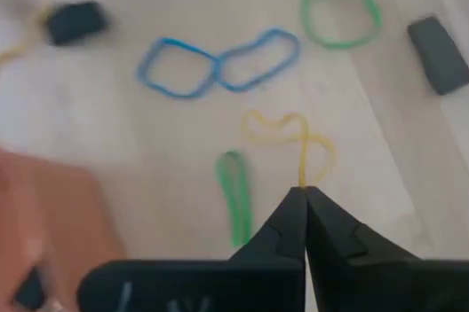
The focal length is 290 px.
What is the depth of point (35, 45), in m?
0.25
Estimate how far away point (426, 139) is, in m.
0.22
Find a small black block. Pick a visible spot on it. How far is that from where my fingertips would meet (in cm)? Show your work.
Where the fingertips would meet: pixel (295, 204), depth ≈ 10.9 cm
Small black block: pixel (448, 71), depth ≈ 21.0 cm
Ahead = object depth − fingertip depth = 21.0 − 10.9 = 10.1 cm
Right of the fingertips ≈ 12.2 cm
Down from the fingertips ≈ -8.0 cm
Total distance = √(ahead² + right² + down²) = √(10.1² + 12.2² + (-8.0)²) = 17.7 cm
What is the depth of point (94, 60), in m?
0.25
